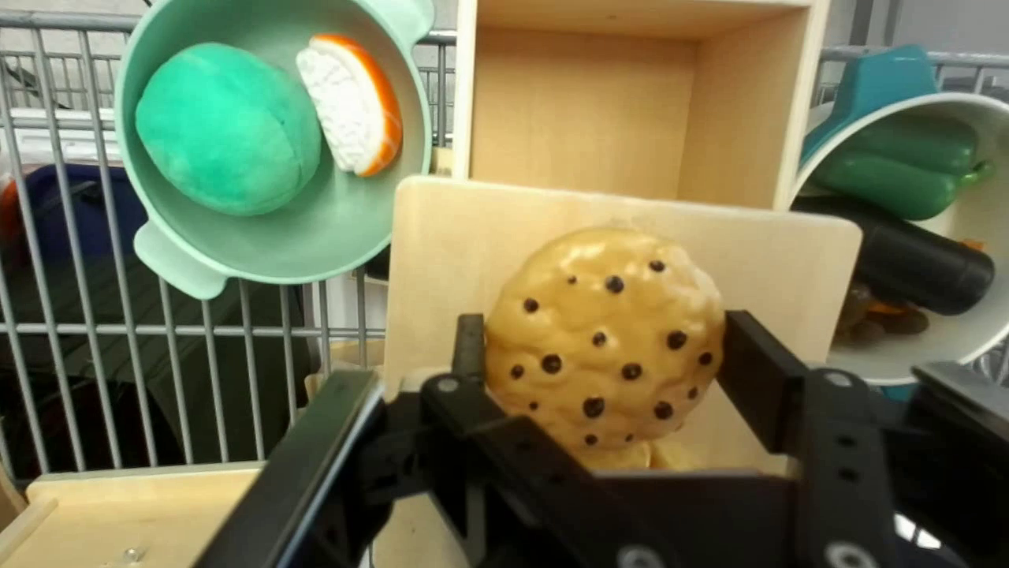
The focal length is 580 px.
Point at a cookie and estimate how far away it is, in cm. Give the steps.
Pixel: (608, 314)
Endpoints: (514, 275), (700, 400)
Apparent size = sqrt((700 - 514)**2 + (400 - 275)**2) = 224 px
Actual size ~ 6.2 cm
Depth = focal length * actual size / apparent size = 580 * 6.2 / 224 = 16.1 cm
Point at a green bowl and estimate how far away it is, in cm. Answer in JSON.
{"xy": [310, 241], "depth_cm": 26.3}
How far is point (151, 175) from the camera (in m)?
0.23
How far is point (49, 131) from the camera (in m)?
0.28
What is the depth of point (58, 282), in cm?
33.7
